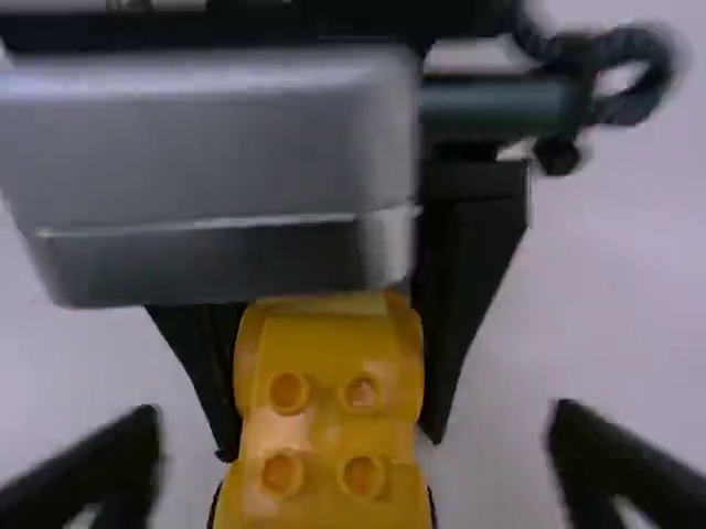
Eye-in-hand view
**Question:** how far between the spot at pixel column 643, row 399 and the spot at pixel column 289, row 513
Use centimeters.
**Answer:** I'd say 13.5 centimeters.

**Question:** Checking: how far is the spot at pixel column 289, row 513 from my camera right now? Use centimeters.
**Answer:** Approximately 9.6 centimeters.

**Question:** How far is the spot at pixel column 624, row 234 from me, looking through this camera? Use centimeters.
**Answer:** Roughly 18.7 centimeters from the viewpoint.

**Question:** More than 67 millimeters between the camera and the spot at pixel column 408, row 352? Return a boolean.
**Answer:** True

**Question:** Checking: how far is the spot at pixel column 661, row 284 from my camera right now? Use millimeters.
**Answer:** Depth: 177 millimeters.

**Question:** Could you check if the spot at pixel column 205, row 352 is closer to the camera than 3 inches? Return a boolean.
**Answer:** False

